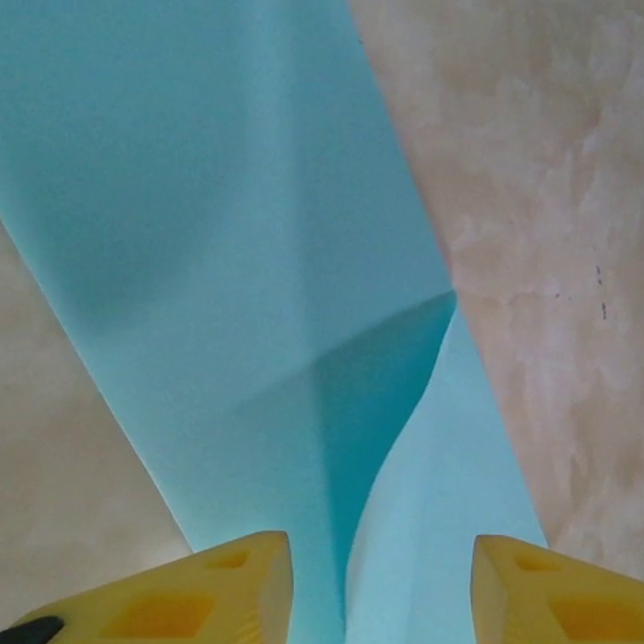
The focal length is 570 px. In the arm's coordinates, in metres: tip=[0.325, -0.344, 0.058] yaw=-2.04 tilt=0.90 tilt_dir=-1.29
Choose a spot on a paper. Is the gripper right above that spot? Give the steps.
Paper: at (191, 170)
Going straight down, the gripper lands at: (257, 527)
Error right in the image: about -0.020 m
Error up in the image: about 0.074 m
Image right, in the arm's axes = (cos(yaw), sin(yaw)) = (cos(-2.04), sin(-2.04)) = (-0.452, -0.892)
Image up, in the arm's axes = (-sin(yaw), cos(yaw)) = (0.892, -0.452)
Move = error right * image right + error up * image up = -0.020 * (-0.452, -0.892) + 0.074 * (0.892, -0.452) = (0.075, -0.016) m
Goal = tip + move = (0.325, -0.344) + (0.075, -0.016) = (0.400, -0.360) m
Length of the move = sqrt(0.075^2 + (-0.016)^2) = 0.077 m
Lined up (within 0.02 m)? 0.077 >= 0.02, so no
